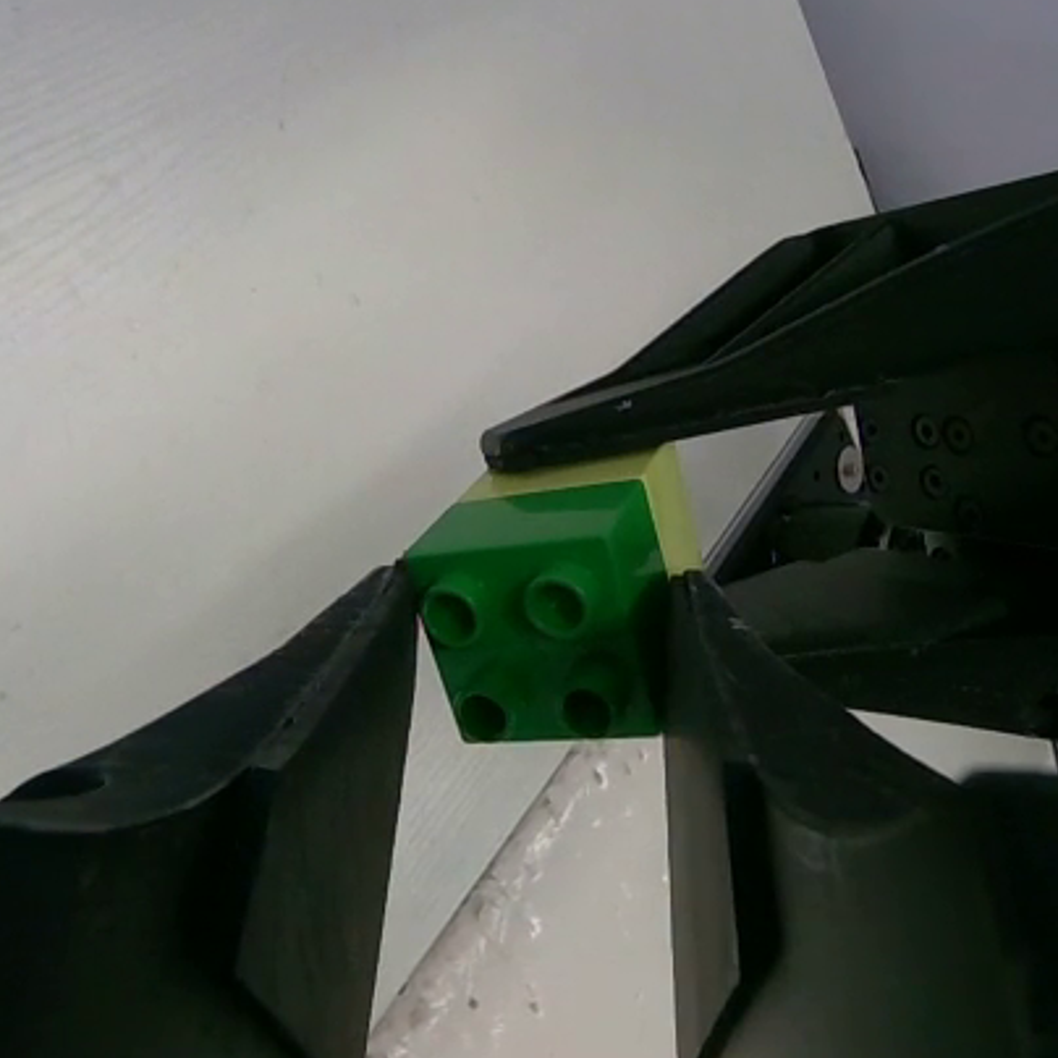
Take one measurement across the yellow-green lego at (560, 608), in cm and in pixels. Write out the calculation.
Physical size ≈ 3.9 cm
Edges: (539, 472), (581, 736)
Size in pixels = √((581 - 539)² + (736 - 472)²) = 267 px
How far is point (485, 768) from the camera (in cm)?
43.0
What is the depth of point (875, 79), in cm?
69.1
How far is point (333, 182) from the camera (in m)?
0.385
